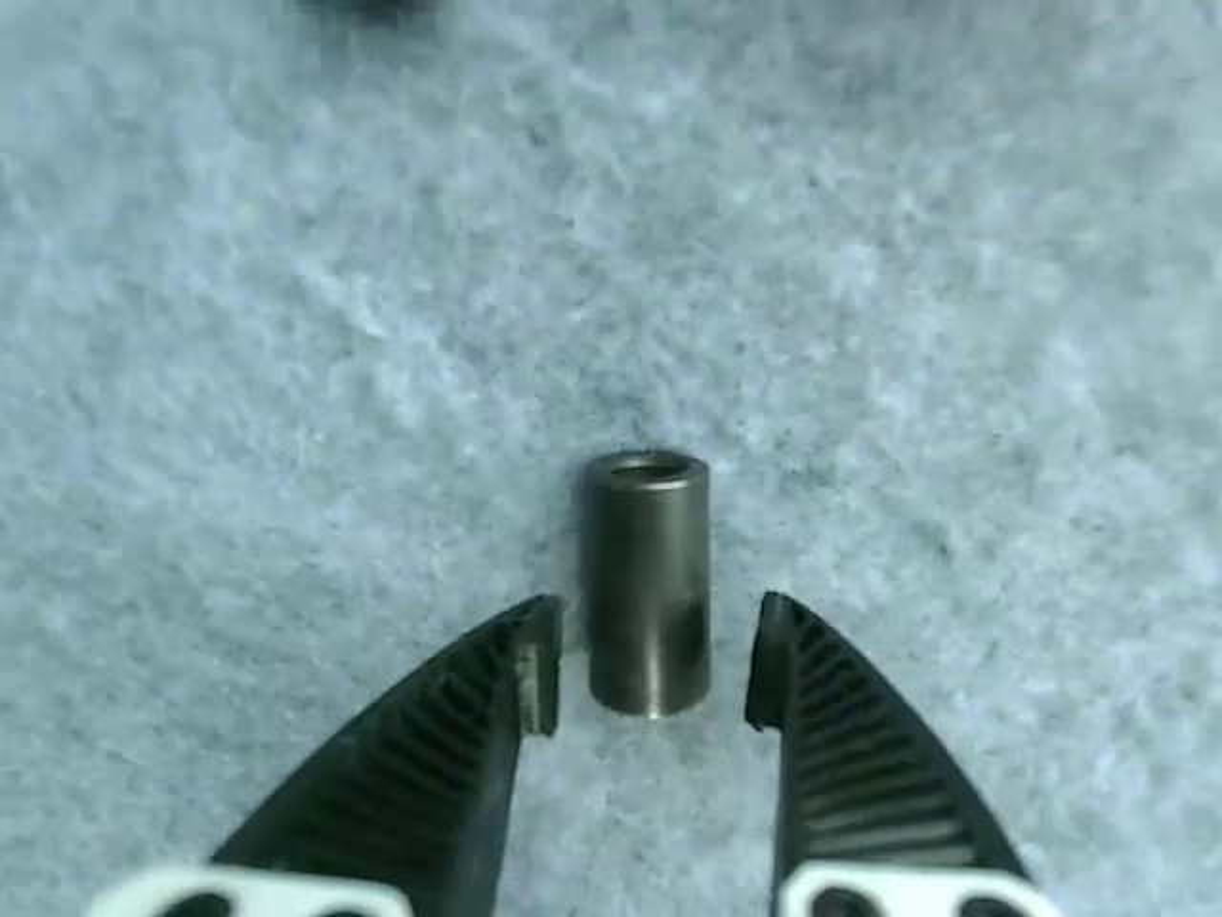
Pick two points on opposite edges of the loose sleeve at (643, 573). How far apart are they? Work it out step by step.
Physical size ≈ 3.5 cm
Edge pixels: (643, 451), (643, 715)
Size in pixels = 715 - 451 = 264 px
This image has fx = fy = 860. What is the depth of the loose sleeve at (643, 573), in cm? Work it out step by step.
Distance = focal length * physical size / size in pixels = 860 * 3.5 / 264 = 11.4 cm
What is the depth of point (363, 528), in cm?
12.9
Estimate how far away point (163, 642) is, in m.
0.134
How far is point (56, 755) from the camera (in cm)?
13.9
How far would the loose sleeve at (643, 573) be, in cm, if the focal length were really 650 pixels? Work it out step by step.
Distance = focal length * physical size / size in pixels = 650 * 3.5 / 264 = 8.6 cm
